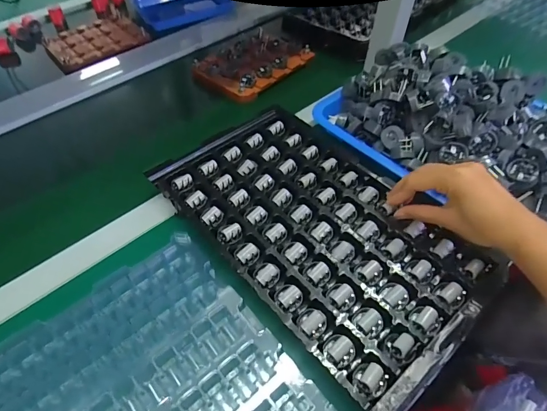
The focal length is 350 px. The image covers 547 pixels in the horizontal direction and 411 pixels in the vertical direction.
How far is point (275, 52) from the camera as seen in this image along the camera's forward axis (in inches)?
25.83

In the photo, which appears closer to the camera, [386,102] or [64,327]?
[64,327]

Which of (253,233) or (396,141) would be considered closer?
(253,233)

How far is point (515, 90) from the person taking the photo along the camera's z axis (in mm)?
442

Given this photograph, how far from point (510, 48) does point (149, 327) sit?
783mm

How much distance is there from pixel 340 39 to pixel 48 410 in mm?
707

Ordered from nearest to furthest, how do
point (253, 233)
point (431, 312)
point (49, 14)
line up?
point (431, 312)
point (253, 233)
point (49, 14)

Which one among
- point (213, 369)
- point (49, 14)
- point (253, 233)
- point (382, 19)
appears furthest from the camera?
point (49, 14)

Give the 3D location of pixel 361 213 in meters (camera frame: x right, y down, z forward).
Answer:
(0.098, 0.009, 0.404)

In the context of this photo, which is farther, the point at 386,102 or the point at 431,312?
the point at 386,102

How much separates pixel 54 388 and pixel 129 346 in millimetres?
68

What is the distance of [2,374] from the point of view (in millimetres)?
290

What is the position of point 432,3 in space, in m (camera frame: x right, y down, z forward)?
(0.323, -0.414, 0.751)

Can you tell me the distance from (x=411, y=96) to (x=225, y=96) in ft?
0.997

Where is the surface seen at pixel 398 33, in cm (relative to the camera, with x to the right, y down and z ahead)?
(18.9, -26.2, 55.5)

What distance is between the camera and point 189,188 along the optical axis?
1.384 feet

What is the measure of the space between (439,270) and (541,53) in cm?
55.6

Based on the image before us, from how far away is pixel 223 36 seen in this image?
0.750 m

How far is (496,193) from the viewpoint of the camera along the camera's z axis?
0.315 meters

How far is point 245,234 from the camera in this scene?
378 mm

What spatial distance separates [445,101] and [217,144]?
0.280 m

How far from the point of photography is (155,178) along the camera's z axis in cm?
41.9

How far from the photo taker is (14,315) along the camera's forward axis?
33.3 cm
